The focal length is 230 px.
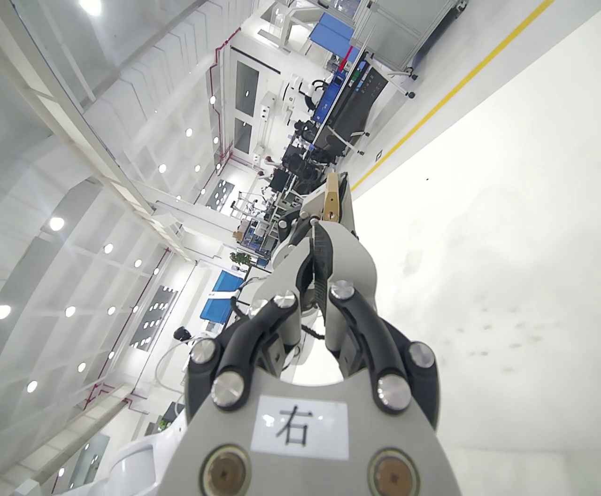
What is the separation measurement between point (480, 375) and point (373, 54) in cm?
308.9

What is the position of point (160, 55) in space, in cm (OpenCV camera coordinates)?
(-198.5, -256.6, 304.4)

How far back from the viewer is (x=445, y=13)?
1992 mm

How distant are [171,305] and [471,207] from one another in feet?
21.427

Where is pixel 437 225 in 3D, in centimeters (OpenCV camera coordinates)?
(18.9, -1.3, 30.3)

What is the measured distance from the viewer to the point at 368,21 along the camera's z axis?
7.339ft

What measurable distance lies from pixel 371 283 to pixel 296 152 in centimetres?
458.5

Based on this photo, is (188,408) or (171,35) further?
(171,35)

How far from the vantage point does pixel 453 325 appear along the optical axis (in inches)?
8.81

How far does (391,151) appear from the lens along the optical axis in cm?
227.4

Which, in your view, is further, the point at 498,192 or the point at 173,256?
the point at 173,256

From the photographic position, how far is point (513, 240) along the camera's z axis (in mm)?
198

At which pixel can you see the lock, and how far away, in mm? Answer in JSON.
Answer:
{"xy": [331, 201], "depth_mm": 179}

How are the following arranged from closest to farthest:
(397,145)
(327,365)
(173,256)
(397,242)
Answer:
1. (397,242)
2. (327,365)
3. (397,145)
4. (173,256)

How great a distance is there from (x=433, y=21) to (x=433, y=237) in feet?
9.899

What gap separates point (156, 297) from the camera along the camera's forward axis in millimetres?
5486

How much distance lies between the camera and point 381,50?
242.1 cm

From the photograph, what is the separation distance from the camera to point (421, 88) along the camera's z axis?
7.061 ft
